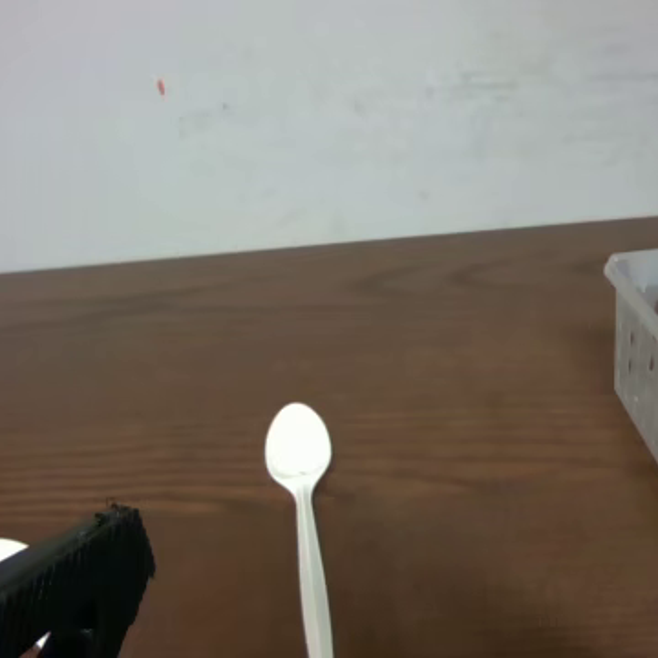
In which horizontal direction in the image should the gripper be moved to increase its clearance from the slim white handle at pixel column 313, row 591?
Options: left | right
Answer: right
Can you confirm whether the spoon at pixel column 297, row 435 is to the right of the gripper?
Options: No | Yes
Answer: No
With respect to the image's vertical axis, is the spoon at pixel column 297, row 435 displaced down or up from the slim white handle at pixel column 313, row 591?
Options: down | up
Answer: up
